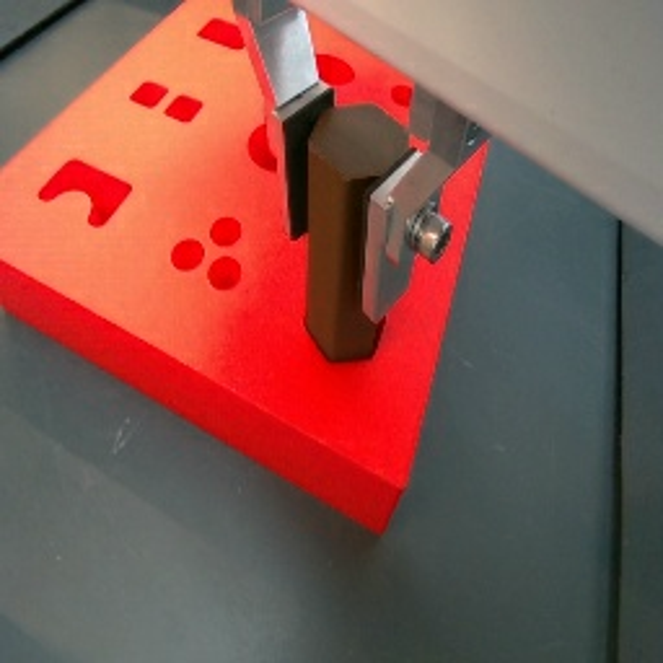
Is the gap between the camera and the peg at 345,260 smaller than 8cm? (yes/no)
No.

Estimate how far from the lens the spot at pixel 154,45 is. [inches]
10.1in from the camera.

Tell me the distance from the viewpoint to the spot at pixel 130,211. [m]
About 0.190m from the camera.

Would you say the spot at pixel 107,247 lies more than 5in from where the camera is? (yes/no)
Yes.

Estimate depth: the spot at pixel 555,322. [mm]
It's 239mm away.

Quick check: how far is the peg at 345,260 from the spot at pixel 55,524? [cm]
15.3cm or so.

